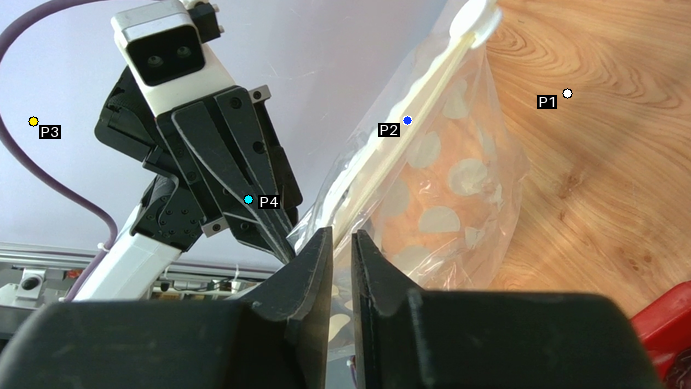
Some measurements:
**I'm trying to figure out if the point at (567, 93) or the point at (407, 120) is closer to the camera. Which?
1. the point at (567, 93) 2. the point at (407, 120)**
2

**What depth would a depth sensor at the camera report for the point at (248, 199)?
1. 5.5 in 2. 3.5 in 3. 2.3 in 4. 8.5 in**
4

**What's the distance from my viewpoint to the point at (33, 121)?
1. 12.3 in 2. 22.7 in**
2

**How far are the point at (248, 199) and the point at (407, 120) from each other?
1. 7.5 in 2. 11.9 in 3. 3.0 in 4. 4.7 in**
4

